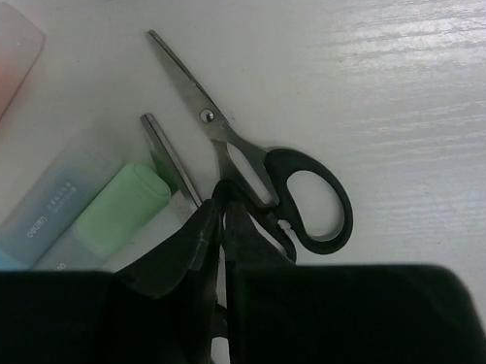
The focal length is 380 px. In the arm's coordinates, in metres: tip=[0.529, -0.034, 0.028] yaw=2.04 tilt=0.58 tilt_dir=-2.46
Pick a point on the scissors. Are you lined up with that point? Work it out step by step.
Scissors: pixel (275, 165)
Going straight down, the gripper lands at: (228, 192)
Gap right in the image ≈ 0.019 m
Gap up in the image ≈ 0.014 m
Image right, in the arm's axes = (cos(yaw), sin(yaw)) = (cos(2.04), sin(2.04)) = (-0.452, 0.892)
Image up, in the arm's axes = (-sin(yaw), cos(yaw)) = (-0.892, -0.452)
Move = gap right × image right + gap up × image up = 0.019 × (-0.452, 0.892) + 0.014 × (-0.892, -0.452) = (-0.021, 0.011) m
Goal = tip + move = (0.529, -0.034) + (-0.021, 0.011) = (0.508, -0.023) m
Length of the move = √((-0.021)² + 0.011²) = 0.024 m
Lined up (within 0.02 m)? 0.024 ≥ 0.02, so no
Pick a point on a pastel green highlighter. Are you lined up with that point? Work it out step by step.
Pastel green highlighter: pixel (136, 193)
Going straight down, the gripper lands at: (228, 192)
Gap right in the image ≈ -0.036 m
Gap up in the image ≈ 0.004 m
Image right, in the arm's axes = (cos(yaw), sin(yaw)) = (cos(2.04), sin(2.04)) = (-0.452, 0.892)
Image up, in the arm's axes = (-sin(yaw), cos(yaw)) = (-0.892, -0.452)
Move = gap right × image right + gap up × image up = -0.036 × (-0.452, 0.892) + 0.004 × (-0.892, -0.452) = (0.013, -0.034) m
Goal = tip + move = (0.529, -0.034) + (0.013, -0.034) = (0.542, -0.068) m
Length of the move = √(0.013² + (-0.034)²) = 0.036 m
Lined up (within 0.02 m)? 0.036 ≥ 0.02, so no
